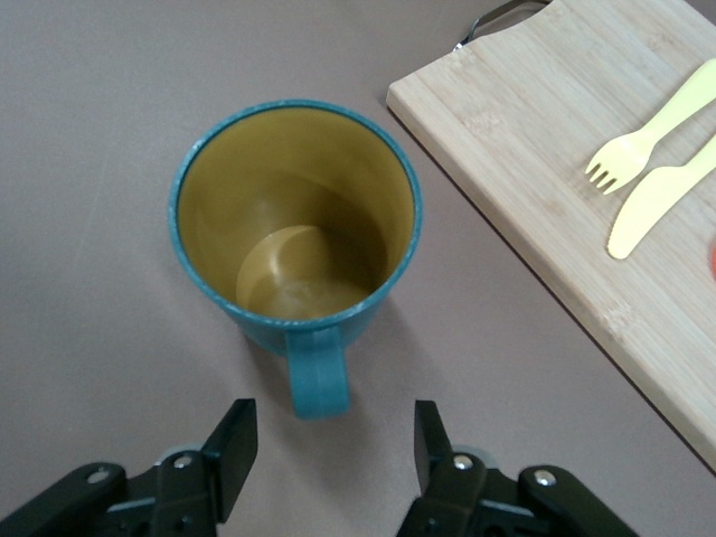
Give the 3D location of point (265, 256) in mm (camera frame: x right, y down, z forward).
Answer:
(-52, -9, 234)

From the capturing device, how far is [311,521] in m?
0.193

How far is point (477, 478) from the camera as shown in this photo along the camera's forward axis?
10.8 cm

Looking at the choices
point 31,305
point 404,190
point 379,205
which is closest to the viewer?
point 404,190

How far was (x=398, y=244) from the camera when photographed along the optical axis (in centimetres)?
16.7

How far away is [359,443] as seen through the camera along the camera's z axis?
0.678 ft

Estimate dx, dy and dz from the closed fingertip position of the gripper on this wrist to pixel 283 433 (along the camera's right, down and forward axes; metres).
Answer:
(-0.027, 0.014, 0.041)

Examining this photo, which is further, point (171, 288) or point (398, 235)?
point (171, 288)

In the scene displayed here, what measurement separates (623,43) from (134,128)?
32.7 centimetres

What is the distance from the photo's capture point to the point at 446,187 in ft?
0.856

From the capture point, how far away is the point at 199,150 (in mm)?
143

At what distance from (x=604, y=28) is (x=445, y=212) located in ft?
0.614

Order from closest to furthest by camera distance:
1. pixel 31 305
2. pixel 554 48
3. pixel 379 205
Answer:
1. pixel 379 205
2. pixel 31 305
3. pixel 554 48

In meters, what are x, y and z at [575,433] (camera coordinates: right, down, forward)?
(0.108, 0.081, 0.216)

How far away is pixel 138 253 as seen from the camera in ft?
0.755

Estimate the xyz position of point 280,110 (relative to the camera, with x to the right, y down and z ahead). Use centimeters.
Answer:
(-2.9, -5.8, 15.3)

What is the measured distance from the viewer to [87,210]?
0.236 meters

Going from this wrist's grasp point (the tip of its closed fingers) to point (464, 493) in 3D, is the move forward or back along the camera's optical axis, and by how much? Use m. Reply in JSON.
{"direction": "back", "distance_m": 0.065}

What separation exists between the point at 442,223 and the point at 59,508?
0.690ft

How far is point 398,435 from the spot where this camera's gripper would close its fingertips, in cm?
5.6

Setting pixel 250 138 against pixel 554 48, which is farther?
pixel 554 48

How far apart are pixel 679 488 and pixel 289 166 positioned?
243 millimetres

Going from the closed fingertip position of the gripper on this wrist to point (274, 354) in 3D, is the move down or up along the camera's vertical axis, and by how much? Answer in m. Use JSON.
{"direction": "up", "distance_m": 0.022}

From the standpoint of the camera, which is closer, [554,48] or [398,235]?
[398,235]

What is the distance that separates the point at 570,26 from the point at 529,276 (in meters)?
0.188

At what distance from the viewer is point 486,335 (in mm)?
231

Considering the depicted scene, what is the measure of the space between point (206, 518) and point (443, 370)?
6.10 inches
